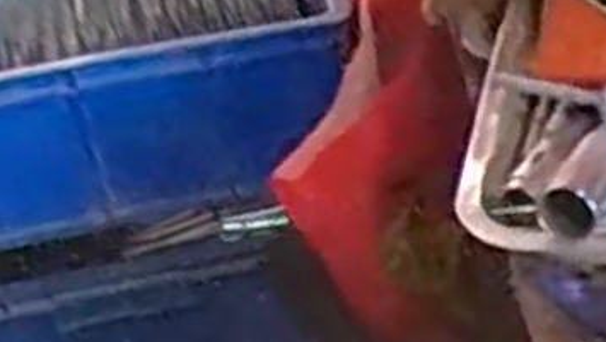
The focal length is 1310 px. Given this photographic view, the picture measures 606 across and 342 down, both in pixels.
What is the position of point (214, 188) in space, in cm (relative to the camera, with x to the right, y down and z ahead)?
(-6.7, 1.3, 100.1)

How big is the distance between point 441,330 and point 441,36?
0.291 metres

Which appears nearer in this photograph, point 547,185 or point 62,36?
point 547,185

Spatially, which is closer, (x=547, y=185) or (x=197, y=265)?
(x=547, y=185)

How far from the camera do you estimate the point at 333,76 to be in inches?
37.42

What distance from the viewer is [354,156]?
868 millimetres

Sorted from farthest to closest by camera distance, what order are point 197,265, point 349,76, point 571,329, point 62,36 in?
point 62,36 → point 197,265 → point 349,76 → point 571,329

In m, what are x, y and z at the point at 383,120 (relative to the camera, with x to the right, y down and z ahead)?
(0.053, -0.033, 0.859)

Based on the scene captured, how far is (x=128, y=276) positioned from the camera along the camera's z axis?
38.93 inches

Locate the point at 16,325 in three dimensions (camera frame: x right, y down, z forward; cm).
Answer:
(-21.8, 11.7, 101.6)

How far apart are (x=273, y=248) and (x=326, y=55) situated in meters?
0.162

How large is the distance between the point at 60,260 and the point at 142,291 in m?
0.065

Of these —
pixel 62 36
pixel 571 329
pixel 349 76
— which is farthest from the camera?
pixel 62 36

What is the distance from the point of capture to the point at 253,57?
36.63 inches

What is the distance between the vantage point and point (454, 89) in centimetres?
84.8

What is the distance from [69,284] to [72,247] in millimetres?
28

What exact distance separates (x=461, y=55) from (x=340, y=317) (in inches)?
10.96

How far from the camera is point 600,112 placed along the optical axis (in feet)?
2.121

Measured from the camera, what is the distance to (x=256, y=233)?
3.338 feet

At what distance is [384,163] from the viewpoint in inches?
34.93

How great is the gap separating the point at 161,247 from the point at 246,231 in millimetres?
66

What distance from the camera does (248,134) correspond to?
968 mm
